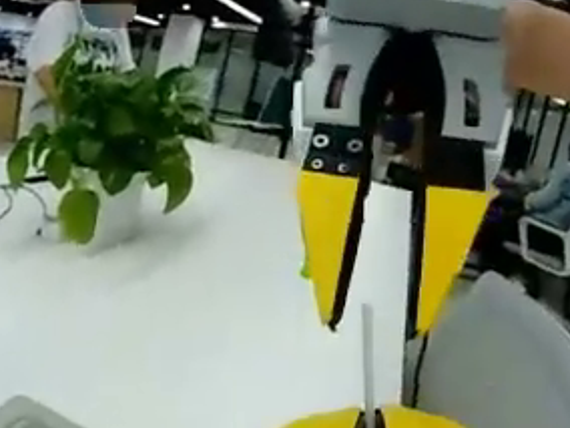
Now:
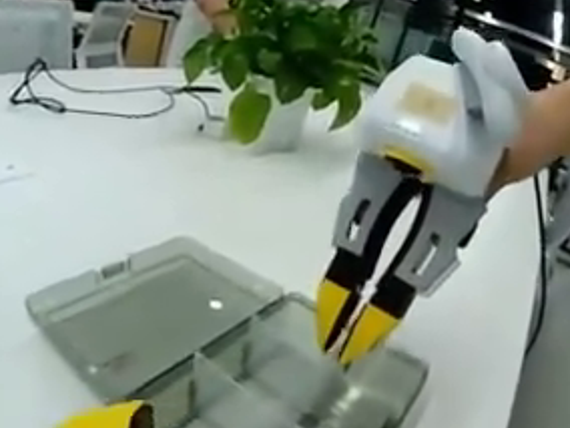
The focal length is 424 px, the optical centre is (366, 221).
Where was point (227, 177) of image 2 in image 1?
[66, 292]
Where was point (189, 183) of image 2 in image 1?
[28, 308]
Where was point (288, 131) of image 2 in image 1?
[126, 217]
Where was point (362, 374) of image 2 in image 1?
out of view
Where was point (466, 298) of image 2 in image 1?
[329, 386]
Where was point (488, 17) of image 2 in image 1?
hidden
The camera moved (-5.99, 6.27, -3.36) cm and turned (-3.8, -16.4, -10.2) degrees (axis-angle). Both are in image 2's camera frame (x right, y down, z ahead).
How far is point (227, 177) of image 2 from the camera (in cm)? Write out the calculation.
In image 1: (66, 292)
Lens distortion: too large to triangulate
Depth by eye ≈ 57.5 cm
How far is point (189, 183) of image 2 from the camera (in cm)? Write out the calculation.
In image 1: (28, 308)
Lens distortion: too large to triangulate
Depth by eye ≈ 52.0 cm
